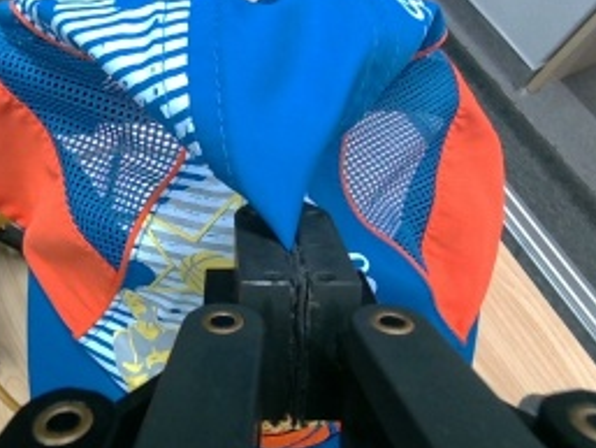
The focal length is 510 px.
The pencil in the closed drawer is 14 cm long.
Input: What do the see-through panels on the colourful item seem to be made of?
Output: They seem to be made of a fabric mesh with lots of small holes.
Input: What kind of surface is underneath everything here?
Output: It's a light surface with a wood-grain look.
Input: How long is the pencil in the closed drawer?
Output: The pencil in the closed drawer is 14 cm long.
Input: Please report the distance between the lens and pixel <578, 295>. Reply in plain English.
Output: Roughly 124.6 cm from the viewpoint.
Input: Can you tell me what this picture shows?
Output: A black gripper is holding the pointed end of a piece of blue fabric, part of a colourful item with orange-red sections, mesh panels and blue and white stripes, above a light wood-look surface.
